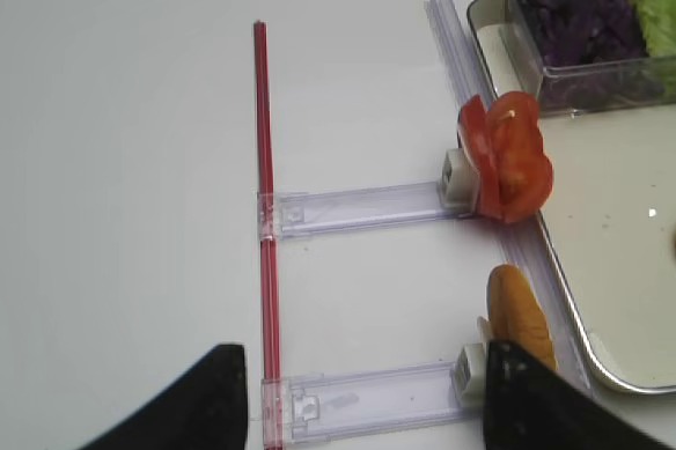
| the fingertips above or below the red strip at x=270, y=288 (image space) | below |
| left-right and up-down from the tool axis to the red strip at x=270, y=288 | left by 2.4 inches, down by 3.6 inches |
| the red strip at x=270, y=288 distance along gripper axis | 9.4 inches |
